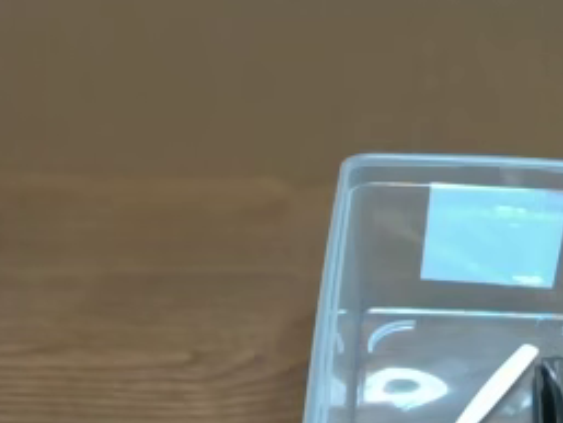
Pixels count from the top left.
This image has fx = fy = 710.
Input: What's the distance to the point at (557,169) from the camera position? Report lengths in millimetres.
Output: 380 millimeters.
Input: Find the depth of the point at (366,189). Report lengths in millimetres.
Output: 391 millimeters.
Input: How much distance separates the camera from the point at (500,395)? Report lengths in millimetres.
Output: 349 millimeters.
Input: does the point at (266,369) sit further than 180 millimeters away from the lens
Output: Yes.
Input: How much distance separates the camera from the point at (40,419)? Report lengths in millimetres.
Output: 358 millimeters.
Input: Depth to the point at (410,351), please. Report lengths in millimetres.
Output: 393 millimeters.
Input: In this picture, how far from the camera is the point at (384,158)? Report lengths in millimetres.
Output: 387 millimeters.
